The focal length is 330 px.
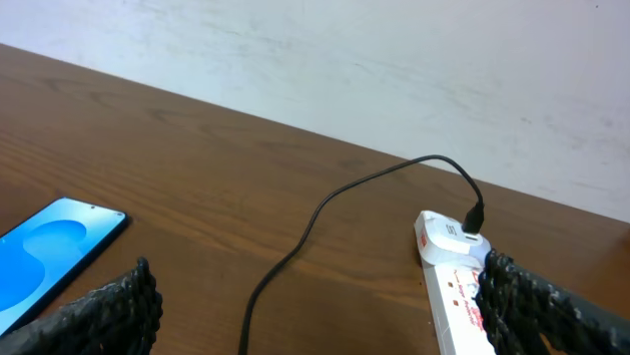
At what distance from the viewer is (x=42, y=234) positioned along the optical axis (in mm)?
279

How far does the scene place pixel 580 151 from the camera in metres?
0.57

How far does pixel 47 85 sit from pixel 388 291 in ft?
2.08

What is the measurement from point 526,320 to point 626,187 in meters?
0.73

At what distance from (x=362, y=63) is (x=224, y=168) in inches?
11.66

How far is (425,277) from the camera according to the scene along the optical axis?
1.138 feet

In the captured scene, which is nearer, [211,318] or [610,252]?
[211,318]

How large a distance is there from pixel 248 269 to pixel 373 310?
0.398 feet

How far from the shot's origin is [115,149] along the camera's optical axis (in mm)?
427

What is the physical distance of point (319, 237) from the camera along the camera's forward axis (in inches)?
14.46

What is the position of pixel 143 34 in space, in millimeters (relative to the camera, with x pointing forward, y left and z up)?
(587, 314, 262)

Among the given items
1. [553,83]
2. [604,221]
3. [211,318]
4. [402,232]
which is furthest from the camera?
[604,221]

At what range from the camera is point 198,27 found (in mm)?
567

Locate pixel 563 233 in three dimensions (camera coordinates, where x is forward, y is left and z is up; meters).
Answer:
(0.505, -0.387, -0.087)

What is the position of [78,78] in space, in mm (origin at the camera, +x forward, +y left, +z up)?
(597, 441, 184)

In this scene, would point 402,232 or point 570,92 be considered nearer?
point 402,232

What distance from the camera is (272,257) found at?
0.33m

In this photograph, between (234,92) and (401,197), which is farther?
(234,92)

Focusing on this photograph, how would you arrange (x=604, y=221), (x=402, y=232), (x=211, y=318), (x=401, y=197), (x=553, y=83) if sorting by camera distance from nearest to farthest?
(x=211, y=318) → (x=402, y=232) → (x=401, y=197) → (x=553, y=83) → (x=604, y=221)

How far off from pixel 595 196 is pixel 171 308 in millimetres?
734

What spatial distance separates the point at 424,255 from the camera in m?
0.34

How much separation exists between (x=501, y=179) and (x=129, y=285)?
0.67 m

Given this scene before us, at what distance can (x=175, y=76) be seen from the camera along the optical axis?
2.026ft
